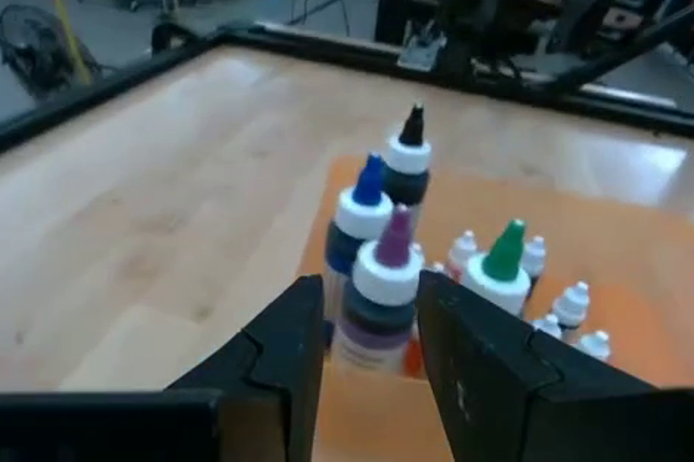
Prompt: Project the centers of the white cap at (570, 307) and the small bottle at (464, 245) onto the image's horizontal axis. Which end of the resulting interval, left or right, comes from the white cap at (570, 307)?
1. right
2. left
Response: 1

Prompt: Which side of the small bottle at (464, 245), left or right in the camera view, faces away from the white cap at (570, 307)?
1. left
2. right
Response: 1

